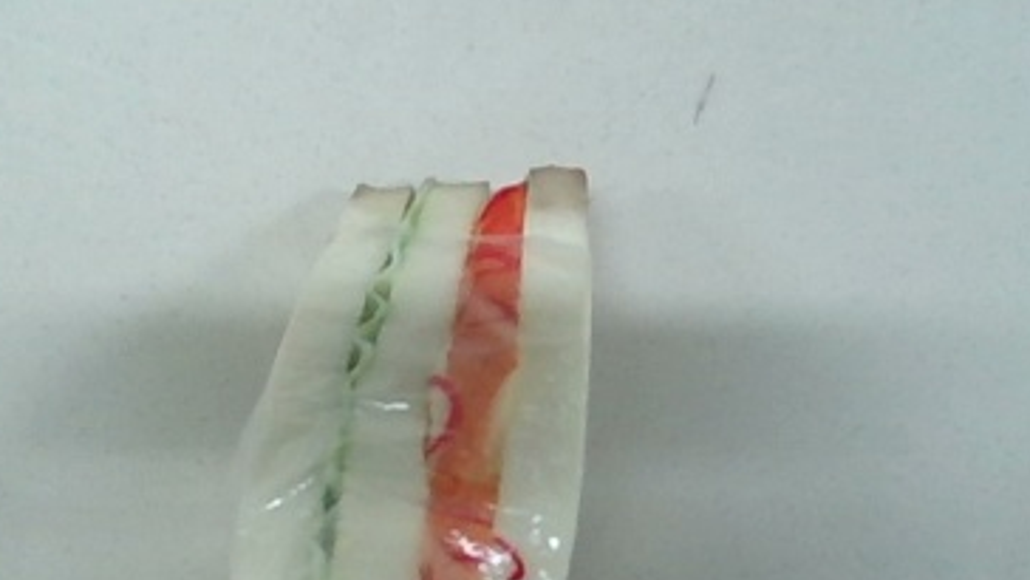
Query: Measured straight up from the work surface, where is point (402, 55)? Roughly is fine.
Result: 0 millimetres
